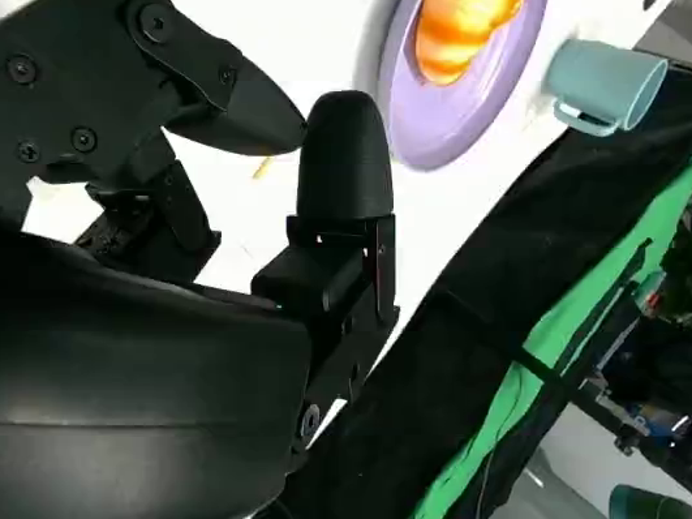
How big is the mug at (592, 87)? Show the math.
Physical size: about 11.3 cm
Opposite edges: (546, 76), (652, 103)
Size in pixels = sqrt((652 - 546)^2 + (103 - 76)^2) = 109 px
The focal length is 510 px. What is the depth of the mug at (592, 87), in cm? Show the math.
Depth = focal length * physical size / size in pixels = 510 * 11.3 / 109 = 52.9 cm
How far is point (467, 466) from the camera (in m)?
0.760
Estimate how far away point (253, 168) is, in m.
0.304
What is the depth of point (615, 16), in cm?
59.9
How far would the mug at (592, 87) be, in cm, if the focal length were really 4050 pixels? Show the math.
Depth = focal length * physical size / size in pixels = 4050 * 11.3 / 109 = 419.9 cm
